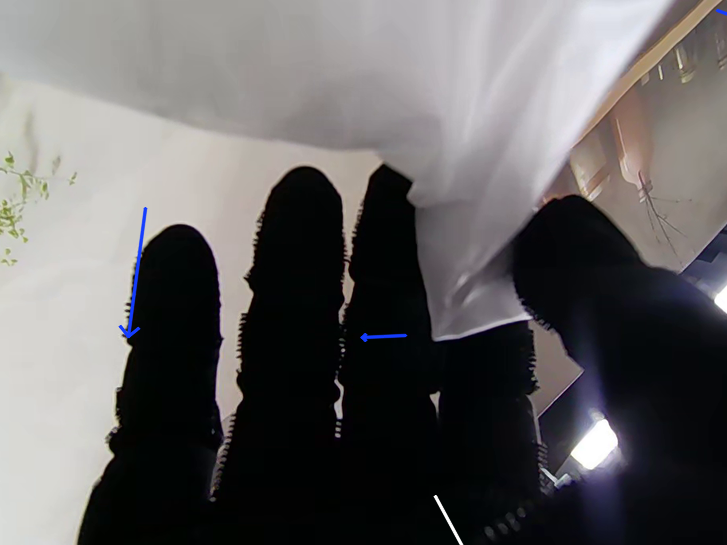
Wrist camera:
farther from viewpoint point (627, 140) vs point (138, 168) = Point (627, 140)
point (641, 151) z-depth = 32.2 inches
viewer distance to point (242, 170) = 23.1 inches
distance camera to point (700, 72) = 32.6 inches
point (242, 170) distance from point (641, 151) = 29.1 inches
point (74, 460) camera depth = 24.1 inches
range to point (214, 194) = 22.9 inches
